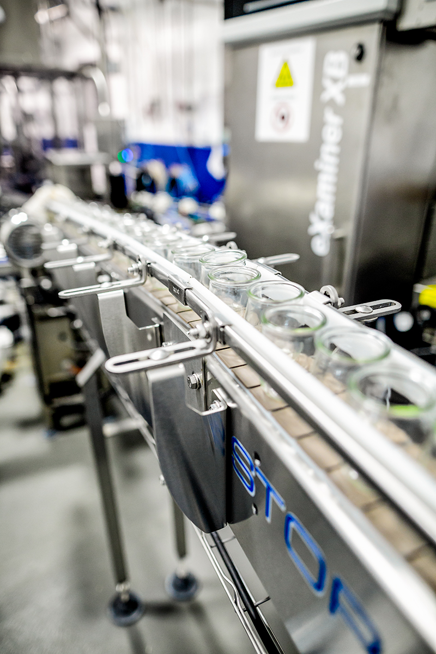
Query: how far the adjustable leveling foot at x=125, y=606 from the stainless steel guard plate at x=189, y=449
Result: They're about 0.80m apart.
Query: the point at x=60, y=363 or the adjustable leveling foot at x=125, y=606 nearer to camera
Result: The adjustable leveling foot at x=125, y=606 is closer.
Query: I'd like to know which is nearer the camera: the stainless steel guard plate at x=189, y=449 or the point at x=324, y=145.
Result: Pretty sure it's the stainless steel guard plate at x=189, y=449.
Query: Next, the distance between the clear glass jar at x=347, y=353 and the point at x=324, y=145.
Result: 0.84m or so.
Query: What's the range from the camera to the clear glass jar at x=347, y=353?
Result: It's roughly 0.63m from the lens.
